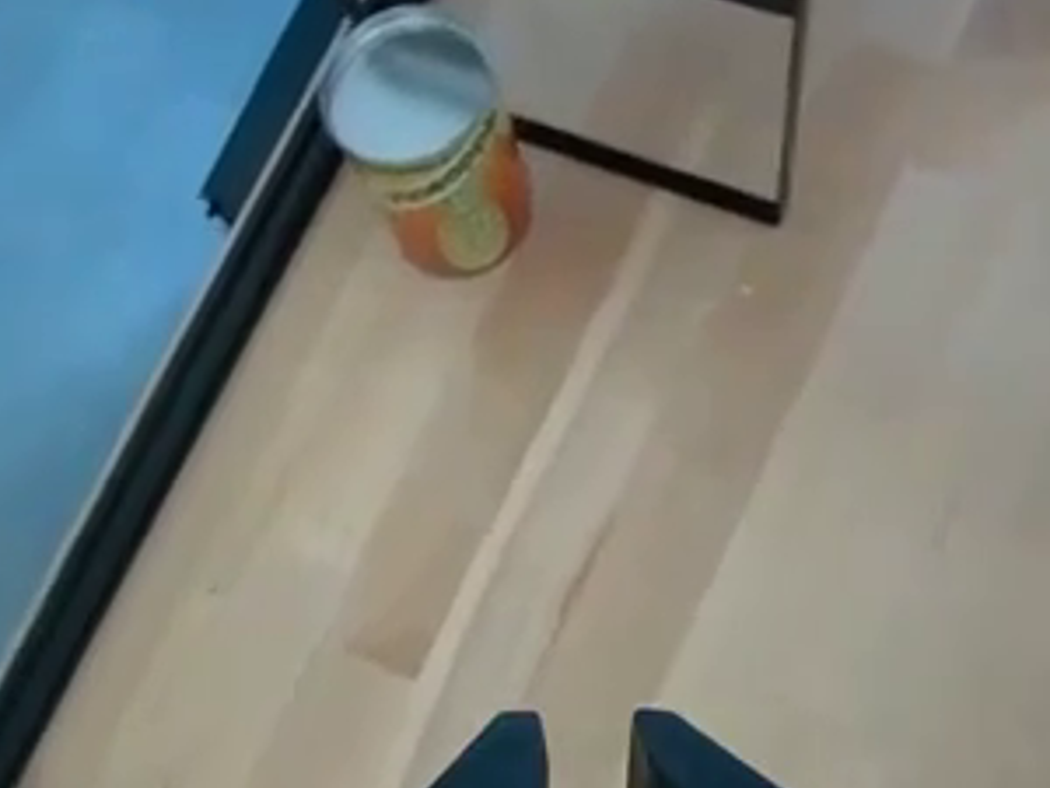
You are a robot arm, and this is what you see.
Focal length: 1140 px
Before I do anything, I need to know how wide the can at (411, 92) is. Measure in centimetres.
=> 5.7 centimetres
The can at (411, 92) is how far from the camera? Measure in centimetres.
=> 43.3 centimetres
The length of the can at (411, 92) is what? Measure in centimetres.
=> 11.1 centimetres
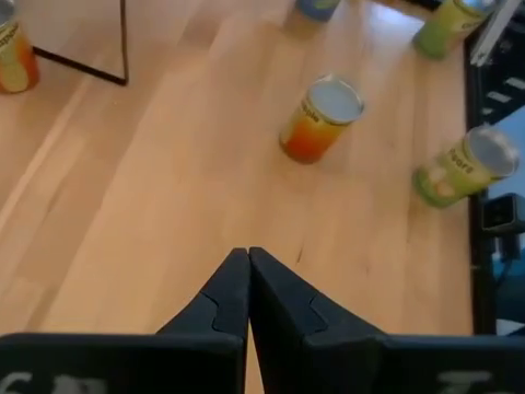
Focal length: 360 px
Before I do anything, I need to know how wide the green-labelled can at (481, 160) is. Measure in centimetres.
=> 6.1 centimetres
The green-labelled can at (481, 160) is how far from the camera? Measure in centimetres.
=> 40.4 centimetres
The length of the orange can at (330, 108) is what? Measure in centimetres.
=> 11.0 centimetres
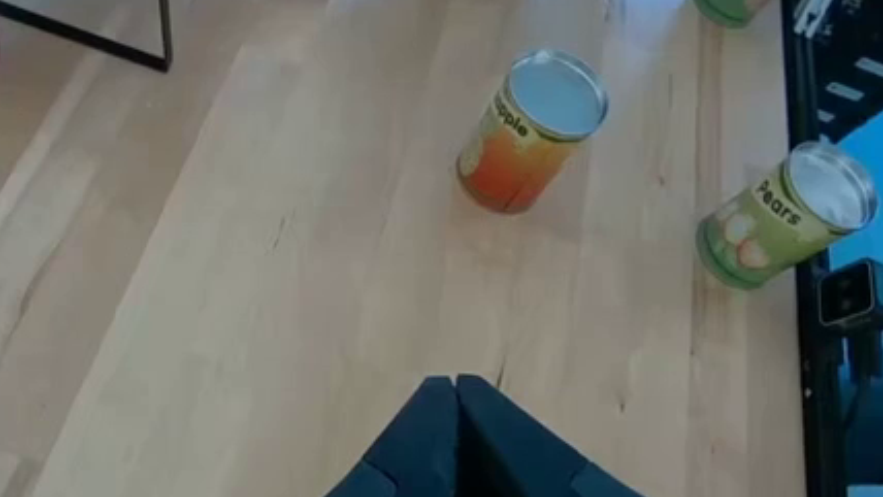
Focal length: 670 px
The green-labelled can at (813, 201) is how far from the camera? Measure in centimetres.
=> 43.2 centimetres
